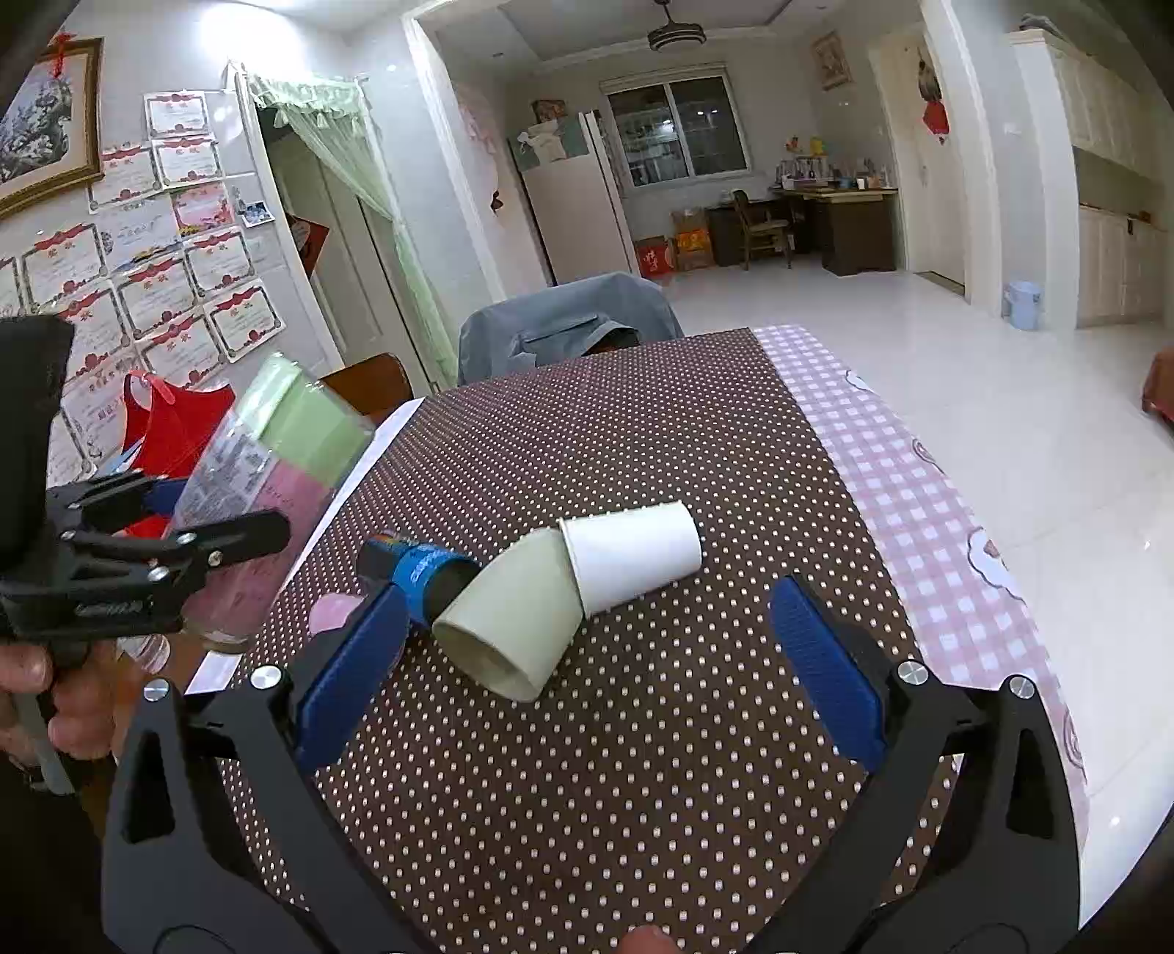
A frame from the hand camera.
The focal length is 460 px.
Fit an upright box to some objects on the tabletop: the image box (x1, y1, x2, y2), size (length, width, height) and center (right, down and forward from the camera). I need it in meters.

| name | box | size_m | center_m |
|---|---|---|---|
| white paper cup | [431, 528, 583, 702] | [0.108, 0.074, 0.075] | [-0.039, 0.099, 0.277] |
| white paper cup | [559, 501, 702, 617] | [0.089, 0.042, 0.067] | [0.034, 0.059, 0.306] |

